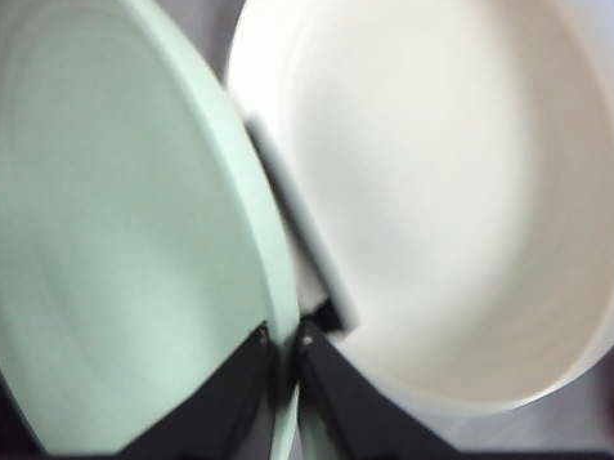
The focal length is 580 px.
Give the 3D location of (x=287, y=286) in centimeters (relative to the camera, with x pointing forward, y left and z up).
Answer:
(11.8, 0.4, -1.1)

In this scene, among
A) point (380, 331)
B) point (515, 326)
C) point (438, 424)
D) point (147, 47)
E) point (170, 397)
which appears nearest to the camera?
point (147, 47)

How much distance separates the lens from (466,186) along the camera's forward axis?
0.791ft

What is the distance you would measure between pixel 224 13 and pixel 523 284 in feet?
0.776

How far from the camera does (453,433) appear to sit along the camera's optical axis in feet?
1.148

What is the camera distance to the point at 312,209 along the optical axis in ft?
0.990

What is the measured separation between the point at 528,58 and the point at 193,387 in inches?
6.09

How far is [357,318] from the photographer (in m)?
0.297

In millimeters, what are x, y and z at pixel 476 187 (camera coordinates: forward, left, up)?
(238, -68, 17)

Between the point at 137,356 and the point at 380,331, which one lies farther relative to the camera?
the point at 380,331

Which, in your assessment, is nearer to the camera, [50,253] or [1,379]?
[50,253]

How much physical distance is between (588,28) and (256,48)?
14.8 cm

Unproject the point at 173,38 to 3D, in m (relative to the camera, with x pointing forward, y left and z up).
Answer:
(0.125, 0.029, 0.042)

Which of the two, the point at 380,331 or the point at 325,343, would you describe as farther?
the point at 380,331

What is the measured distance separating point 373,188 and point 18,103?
6.20 inches

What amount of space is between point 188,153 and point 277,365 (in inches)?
2.41

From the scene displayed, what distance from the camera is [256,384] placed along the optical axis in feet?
0.324

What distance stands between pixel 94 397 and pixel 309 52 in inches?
6.84

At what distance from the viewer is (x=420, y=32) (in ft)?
0.767

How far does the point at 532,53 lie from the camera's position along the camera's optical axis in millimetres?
200

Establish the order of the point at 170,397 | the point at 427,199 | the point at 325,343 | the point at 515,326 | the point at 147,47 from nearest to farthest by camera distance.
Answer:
the point at 325,343 < the point at 147,47 < the point at 170,397 < the point at 515,326 < the point at 427,199

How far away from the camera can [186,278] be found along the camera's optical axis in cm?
16.8

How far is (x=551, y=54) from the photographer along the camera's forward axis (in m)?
0.193
